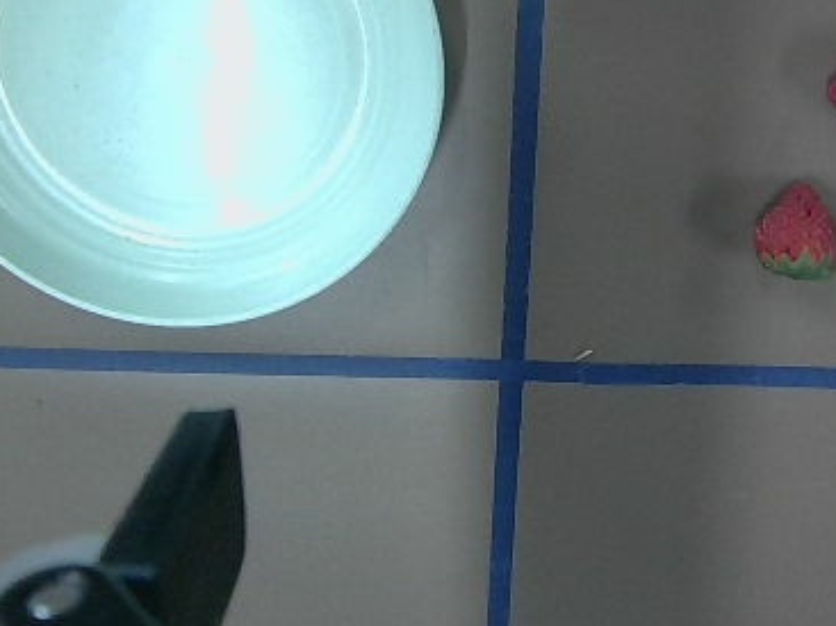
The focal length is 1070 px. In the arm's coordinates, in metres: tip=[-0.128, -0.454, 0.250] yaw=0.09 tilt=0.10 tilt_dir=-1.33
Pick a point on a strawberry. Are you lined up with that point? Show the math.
Strawberry: at (796, 237)
Spot straight below the gripper: (516, 71)
Offset right in the picture ≈ 0.101 m
Offset up in the picture ≈ -0.060 m
Picture right, in the arm's axes = (cos(yaw), sin(yaw)) = (cos(0.09), sin(0.09)) = (0.996, 0.090)
Picture up, in the arm's axes = (-sin(yaw), cos(yaw)) = (-0.090, 0.996)
Move = offset right × picture right + offset up × picture up = 0.101 × (0.996, 0.090) + (-0.060) × (-0.090, 0.996) = (0.106, -0.051) m
New position = tip + move = (-0.128, -0.454) + (0.106, -0.051) = (-0.022, -0.505) m
Length of the move = √(0.106² + (-0.051)²) = 0.118 m
Lined up (within 0.02 m)? 0.118 ≥ 0.02, so no
